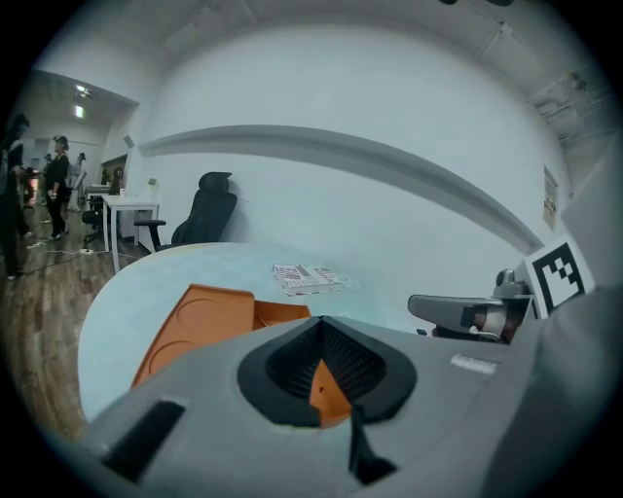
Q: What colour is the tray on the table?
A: The tray is orange.
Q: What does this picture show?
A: It shows a fisheye view from a gripper over a table in a white-walled indoor space, with some people in the background.
Q: The black office chair at <209, 204> is how far from the camera?
A: 90.3 cm
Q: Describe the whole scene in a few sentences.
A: A gripper is held over a pale blue-green table with an orange tray and a patterned black-and-white item on it. Behind the table are a white wall and a black office chair. On the left, people are standing in a room with a wooden floor and a white desk.
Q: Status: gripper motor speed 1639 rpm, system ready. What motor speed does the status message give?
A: 1639 rpm
